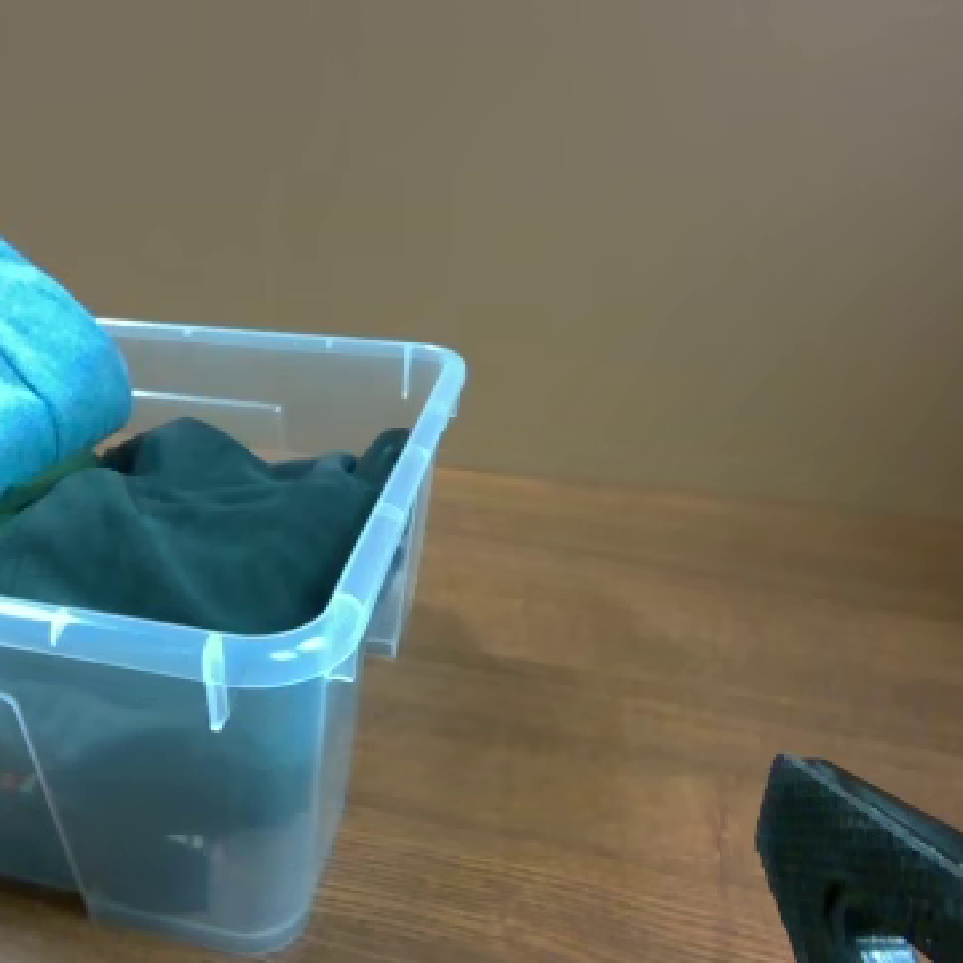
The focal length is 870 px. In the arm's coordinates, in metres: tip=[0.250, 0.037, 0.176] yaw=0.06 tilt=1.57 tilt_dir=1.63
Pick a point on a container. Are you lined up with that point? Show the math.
Container: at (127, 739)
Where the gripper would land if lowered straight down: below the image
Error right in the image ≈ -0.064 m
Error up in the image ≈ 0.115 m
Image right, in the arm's axes = (cos(yaw), sin(yaw)) = (cos(0.06), sin(0.06)) = (0.998, 0.060)
Image up, in the arm's axes = (-sin(yaw), cos(yaw)) = (-0.060, 0.998)
Move = error right × image right + error up × image up = -0.064 × (0.998, 0.060) + 0.115 × (-0.060, 0.998) = (-0.071, 0.111) m
Target = tip + move = (0.250, 0.037) + (-0.071, 0.111) = (0.179, 0.148) m
Length of the move = √((-0.071)² + 0.111²) = 0.132 m
Lined up (within 0.02 m)? 0.132 ≥ 0.02, so no
